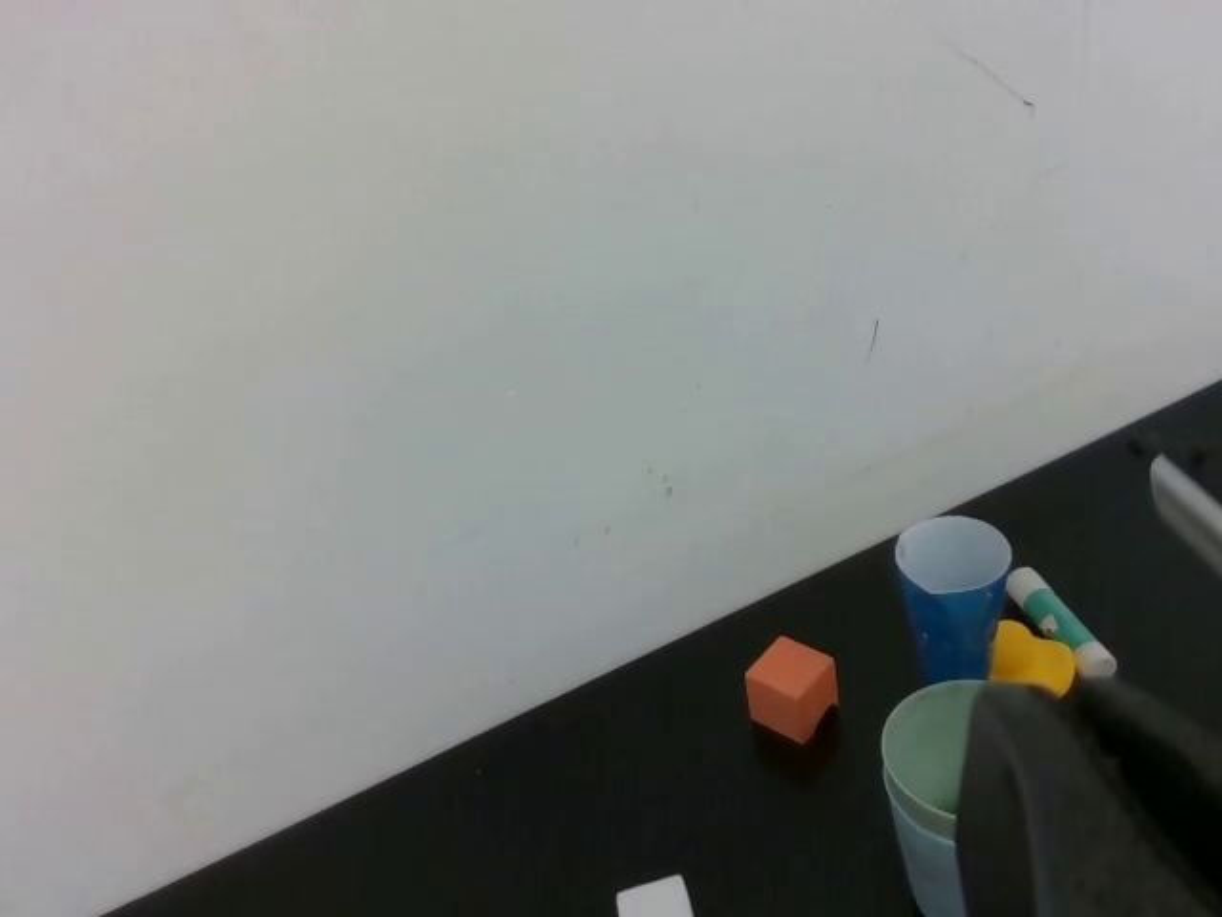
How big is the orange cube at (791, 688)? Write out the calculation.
True size ~ 5.1 cm
Edges: (771, 729), (812, 649)
Size in the image = sqrt((812 - 771)**2 + (729 - 649)**2) = 90 px
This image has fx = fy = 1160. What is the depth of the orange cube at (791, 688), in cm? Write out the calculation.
Depth = focal length * true size / size in the image = 1160 * 5.1 / 90 = 65.7 cm
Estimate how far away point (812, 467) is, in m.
0.739
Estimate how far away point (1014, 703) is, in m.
0.107
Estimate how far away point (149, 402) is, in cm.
52.7
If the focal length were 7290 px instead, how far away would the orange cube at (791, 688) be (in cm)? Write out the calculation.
Depth = focal length * true size / size in the image = 7290 * 5.1 / 90 = 413.1 cm
